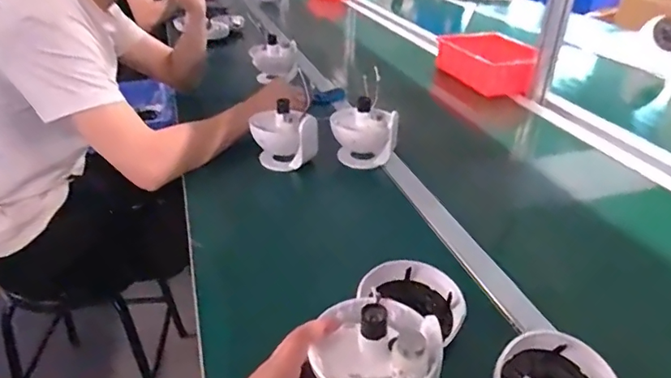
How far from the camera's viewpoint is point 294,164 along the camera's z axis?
0.90 meters

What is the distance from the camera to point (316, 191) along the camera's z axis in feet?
3.03

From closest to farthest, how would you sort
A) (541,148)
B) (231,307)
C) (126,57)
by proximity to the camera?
(231,307) → (126,57) → (541,148)

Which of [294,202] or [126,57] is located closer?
[294,202]

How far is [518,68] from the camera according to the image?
122.9 centimetres

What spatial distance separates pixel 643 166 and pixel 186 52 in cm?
107.2

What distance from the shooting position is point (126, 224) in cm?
102.7

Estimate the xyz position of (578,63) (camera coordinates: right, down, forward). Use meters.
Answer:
(0.887, -0.458, 1.837)

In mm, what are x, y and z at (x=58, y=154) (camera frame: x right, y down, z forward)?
(-513, -64, 924)

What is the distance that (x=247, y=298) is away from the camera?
3.201 ft

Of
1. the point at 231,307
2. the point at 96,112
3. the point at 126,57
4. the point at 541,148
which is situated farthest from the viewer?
the point at 541,148

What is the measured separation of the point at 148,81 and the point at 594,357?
1595 millimetres

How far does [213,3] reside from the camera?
2.23 metres

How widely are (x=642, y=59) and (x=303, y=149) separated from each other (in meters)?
1.31

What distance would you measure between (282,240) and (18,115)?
0.49 m

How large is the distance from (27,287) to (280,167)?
1.947ft

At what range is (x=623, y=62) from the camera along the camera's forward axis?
5.599 feet

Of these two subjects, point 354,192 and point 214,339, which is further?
point 214,339

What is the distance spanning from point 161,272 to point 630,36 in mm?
1633

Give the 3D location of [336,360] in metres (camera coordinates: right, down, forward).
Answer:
(0.001, 0.158, 0.461)

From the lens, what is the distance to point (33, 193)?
0.91 m

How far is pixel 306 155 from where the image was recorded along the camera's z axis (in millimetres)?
891
